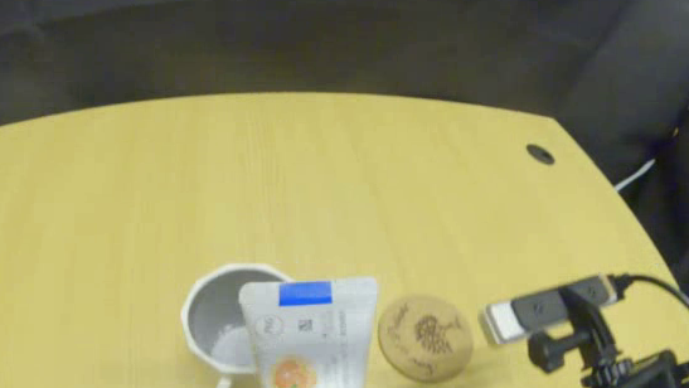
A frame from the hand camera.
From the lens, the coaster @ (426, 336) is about 35.6 centimeters away.
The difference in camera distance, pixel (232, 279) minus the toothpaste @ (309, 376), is 16.7 centimeters.
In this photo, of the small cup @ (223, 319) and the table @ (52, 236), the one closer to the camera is the small cup.
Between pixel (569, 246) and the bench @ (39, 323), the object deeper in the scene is pixel (569, 246).
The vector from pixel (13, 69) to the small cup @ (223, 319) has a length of 63.3 centimeters.
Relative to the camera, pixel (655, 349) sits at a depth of 42.3 centimeters.
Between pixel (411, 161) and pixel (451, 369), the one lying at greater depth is pixel (411, 161).
